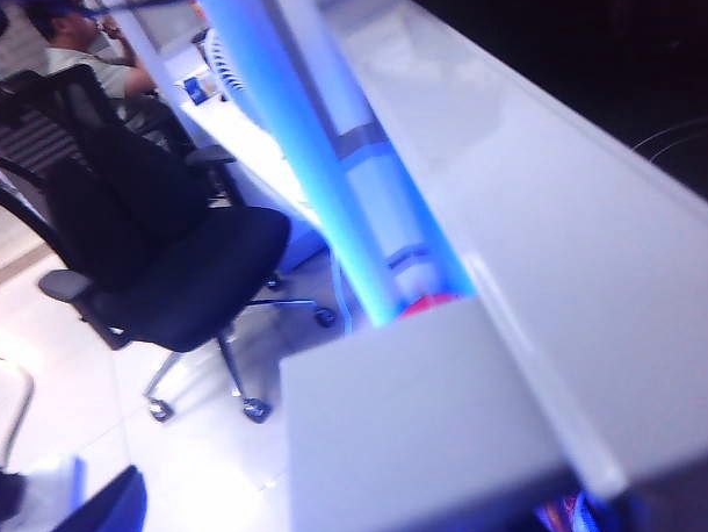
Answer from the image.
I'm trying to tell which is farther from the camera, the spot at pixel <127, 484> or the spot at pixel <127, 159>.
The spot at pixel <127, 159>
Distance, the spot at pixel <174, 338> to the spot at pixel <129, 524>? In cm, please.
Approx. 87.3 centimetres
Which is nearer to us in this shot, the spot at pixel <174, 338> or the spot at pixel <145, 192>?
The spot at pixel <174, 338>
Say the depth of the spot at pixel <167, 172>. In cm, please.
Approx. 112.7 centimetres
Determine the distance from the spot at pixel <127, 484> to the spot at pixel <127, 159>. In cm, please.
Approx. 108.4 centimetres
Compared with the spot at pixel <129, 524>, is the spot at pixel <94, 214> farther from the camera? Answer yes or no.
Yes
